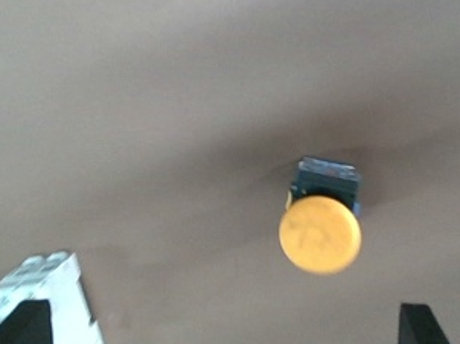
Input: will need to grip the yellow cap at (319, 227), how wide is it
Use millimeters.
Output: The real width of the yellow cap at (319, 227) is roughly 39 mm.
